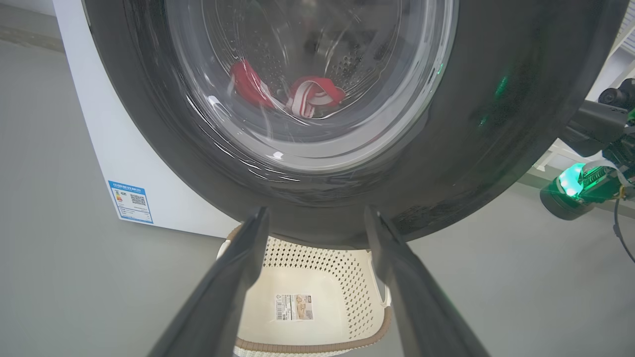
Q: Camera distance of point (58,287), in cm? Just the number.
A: 40.8
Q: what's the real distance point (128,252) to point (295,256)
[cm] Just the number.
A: 35.1
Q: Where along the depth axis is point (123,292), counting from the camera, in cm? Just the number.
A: 43.5
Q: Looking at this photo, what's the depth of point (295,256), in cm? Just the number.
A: 53.8
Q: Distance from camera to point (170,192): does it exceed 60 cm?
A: nope
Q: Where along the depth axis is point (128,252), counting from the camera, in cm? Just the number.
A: 49.3
